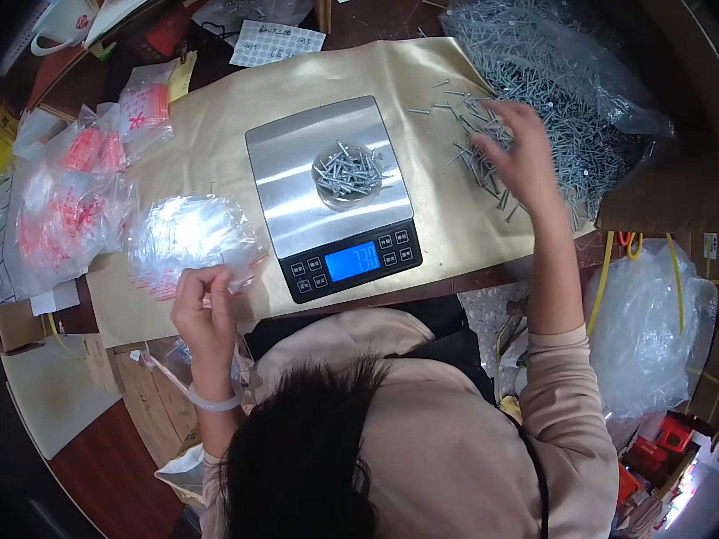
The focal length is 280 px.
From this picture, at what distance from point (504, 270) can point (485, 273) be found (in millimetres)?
43

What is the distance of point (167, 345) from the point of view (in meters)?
0.444

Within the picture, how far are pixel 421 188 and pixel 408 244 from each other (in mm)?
76

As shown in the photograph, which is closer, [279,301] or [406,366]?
[406,366]

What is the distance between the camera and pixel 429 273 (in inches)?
13.60

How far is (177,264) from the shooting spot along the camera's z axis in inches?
12.16

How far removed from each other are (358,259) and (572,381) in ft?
0.942

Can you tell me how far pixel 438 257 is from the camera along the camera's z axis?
34.4 cm

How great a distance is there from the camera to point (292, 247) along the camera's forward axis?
29.4cm

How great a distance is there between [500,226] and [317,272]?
25.3 cm

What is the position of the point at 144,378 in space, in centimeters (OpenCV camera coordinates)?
(-82.8, 41.5, 75.8)

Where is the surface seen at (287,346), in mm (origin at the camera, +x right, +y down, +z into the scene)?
(-102, 109, 374)

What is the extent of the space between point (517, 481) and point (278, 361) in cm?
32.8

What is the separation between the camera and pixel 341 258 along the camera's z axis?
1.056ft

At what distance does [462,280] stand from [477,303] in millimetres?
599

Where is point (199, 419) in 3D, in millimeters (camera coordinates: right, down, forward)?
(-202, 186, 267)

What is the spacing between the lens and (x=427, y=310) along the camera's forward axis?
1.312 feet

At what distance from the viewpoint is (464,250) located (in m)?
0.346

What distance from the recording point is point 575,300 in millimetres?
246

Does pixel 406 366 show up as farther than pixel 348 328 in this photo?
No
